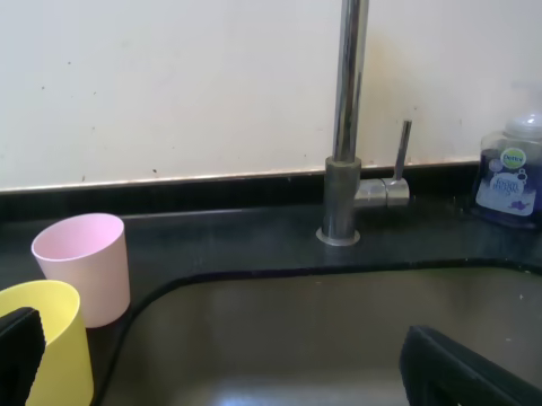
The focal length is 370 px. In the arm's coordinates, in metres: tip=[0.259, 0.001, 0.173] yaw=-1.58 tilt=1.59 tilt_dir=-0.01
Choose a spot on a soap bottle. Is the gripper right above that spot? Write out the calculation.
Soap bottle: at (522, 158)
Going straight down, the gripper lands: below the image
Error right in the image ≈ 0.307 m
Error up in the image ≈ 0.308 m
Image right, in the arm's axes = (cos(yaw), sin(yaw)) = (cos(-1.58), sin(-1.58)) = (-0.009, -1.000)
Image up, in the arm's axes = (-sin(yaw), cos(yaw)) = (1.000, -0.009)
Move = error right × image right + error up × image up = 0.307 × (-0.009, -1.000) + 0.308 × (1.000, -0.009) = (0.305, -0.310) m
New position = tip + move = (0.259, 0.001) + (0.305, -0.310) = (0.564, -0.309) m
Length of the move = √(0.305² + (-0.310)²) = 0.435 m
Lined up (within 0.02 m)? 0.435 ≥ 0.02, so no
